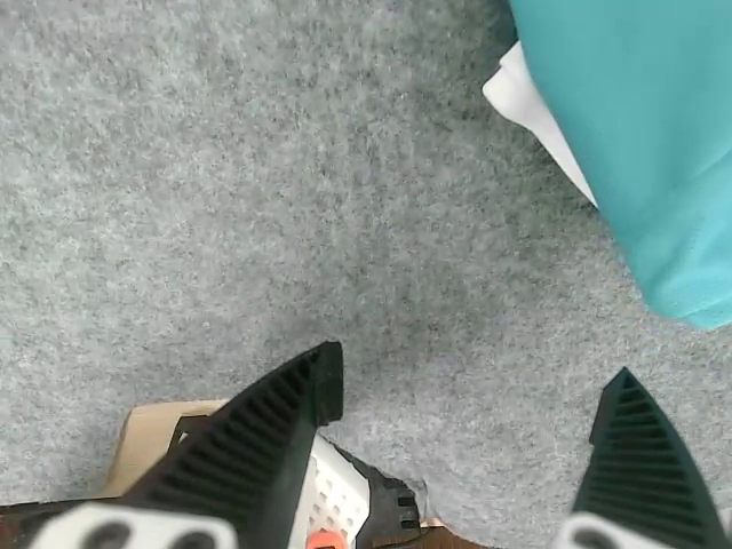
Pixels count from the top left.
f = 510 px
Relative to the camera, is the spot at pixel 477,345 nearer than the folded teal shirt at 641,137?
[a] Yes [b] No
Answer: b
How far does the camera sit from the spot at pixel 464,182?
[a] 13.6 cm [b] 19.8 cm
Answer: b
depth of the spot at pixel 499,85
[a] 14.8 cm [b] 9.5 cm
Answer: a
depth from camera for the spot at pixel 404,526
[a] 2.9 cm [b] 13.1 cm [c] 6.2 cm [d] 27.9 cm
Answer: d
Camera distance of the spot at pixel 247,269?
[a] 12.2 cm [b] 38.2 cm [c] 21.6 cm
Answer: c
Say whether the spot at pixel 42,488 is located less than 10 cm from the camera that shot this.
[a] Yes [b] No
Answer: b
